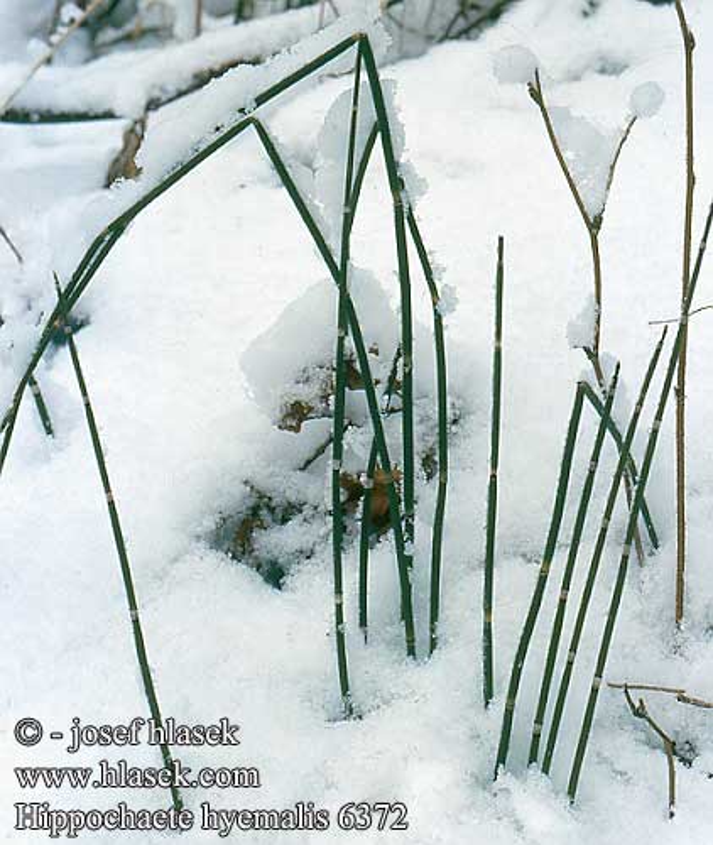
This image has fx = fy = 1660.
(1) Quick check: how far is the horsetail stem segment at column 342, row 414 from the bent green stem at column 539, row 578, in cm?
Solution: Best guess: 16.3 centimeters.
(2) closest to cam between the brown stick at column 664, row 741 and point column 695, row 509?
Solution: I'd say the brown stick at column 664, row 741.
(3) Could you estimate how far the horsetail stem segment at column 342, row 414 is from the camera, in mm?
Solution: It's roughly 1062 millimeters from the lens.
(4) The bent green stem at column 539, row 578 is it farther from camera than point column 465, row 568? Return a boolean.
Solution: False
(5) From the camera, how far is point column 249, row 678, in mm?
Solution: Its depth is about 1163 millimeters.
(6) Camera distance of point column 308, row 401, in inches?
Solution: I'd say 50.7 inches.
